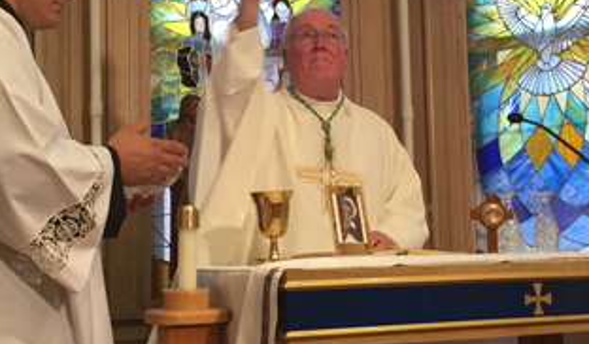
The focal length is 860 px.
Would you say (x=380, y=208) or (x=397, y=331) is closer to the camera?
(x=397, y=331)

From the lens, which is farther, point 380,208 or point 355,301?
point 380,208

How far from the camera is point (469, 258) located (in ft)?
8.24

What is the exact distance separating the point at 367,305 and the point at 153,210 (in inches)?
87.3

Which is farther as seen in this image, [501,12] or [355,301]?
[501,12]

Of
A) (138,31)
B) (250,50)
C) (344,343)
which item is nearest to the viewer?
(344,343)

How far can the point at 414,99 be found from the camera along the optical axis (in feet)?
15.5

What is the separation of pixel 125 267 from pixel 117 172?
1.68 metres

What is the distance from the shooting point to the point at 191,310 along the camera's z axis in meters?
2.45

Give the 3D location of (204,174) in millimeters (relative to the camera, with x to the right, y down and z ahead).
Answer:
(-351, 11, 3424)

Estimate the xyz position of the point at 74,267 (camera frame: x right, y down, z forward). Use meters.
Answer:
(-0.57, 0.25, 2.27)

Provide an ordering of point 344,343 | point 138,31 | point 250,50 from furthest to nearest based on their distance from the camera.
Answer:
1. point 138,31
2. point 250,50
3. point 344,343

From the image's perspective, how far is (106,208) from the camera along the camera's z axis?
238 cm

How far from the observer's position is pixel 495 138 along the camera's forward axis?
15.1 feet

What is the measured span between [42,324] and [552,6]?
326 cm

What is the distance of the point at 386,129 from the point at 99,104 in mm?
1306

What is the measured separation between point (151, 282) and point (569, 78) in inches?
91.9

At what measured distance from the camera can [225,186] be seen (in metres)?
3.30

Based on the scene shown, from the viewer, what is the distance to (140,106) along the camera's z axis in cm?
422

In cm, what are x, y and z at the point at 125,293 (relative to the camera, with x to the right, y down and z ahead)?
(-78, 56, 404)

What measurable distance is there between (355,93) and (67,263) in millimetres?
2644

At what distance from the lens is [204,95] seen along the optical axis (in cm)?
353

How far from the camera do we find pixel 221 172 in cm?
333
